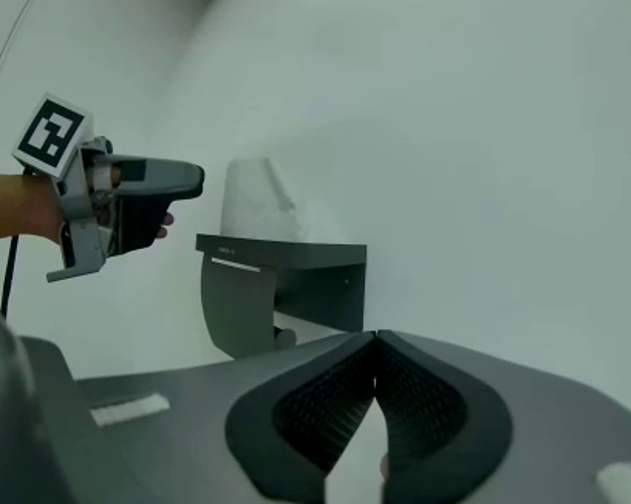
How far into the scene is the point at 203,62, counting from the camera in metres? Its depth is about 0.742 m.
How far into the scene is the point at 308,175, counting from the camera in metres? Its depth is about 0.350 m.
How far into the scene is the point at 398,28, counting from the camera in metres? Its depth is about 0.250 m.
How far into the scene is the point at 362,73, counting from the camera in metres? Its depth is about 0.290 m.
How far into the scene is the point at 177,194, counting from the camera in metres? Its depth is about 0.214 m.
